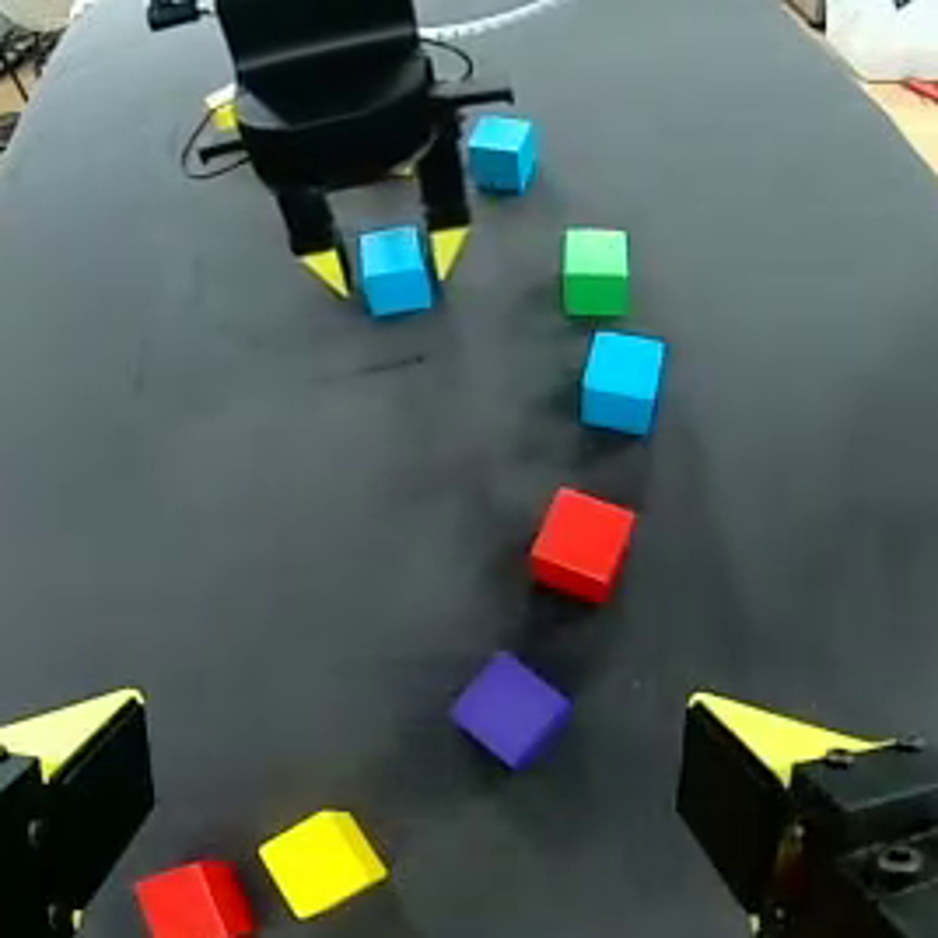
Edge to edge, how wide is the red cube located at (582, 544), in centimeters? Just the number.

3.5

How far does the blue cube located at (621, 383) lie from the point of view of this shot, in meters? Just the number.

0.293

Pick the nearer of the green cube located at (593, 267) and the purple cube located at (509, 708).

purple cube

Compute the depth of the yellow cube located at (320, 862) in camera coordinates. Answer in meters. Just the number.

0.219

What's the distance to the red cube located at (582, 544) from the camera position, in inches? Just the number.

10.3

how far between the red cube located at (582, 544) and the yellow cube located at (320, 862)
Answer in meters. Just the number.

0.147

